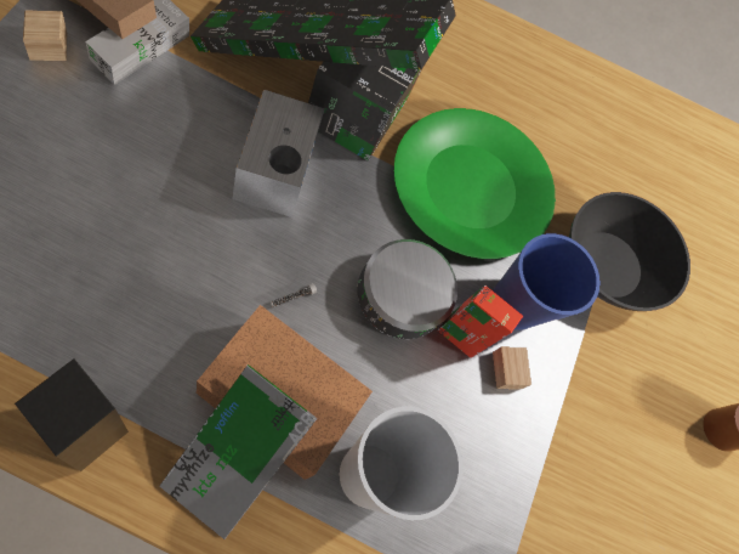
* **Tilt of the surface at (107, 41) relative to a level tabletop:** 0°
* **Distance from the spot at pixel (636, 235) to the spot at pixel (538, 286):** 12.8 cm
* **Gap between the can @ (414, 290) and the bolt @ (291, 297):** 3.7 cm
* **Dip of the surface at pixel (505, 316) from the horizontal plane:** 1°
